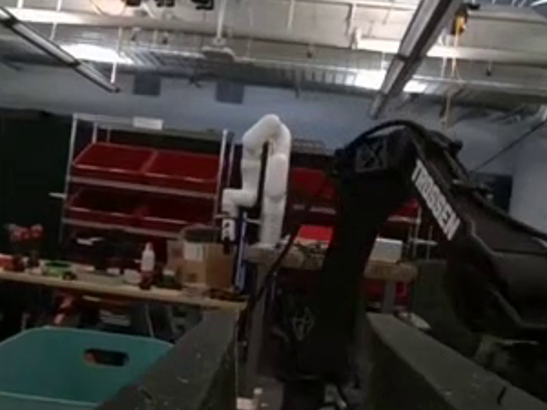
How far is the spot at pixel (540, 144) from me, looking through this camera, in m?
4.994
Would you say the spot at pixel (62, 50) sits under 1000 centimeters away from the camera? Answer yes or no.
Yes.
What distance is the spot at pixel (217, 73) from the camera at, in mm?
4968
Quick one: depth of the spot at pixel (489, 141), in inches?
197.0
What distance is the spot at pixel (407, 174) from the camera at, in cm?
53.0
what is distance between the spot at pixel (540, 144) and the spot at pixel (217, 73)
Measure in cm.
274.5
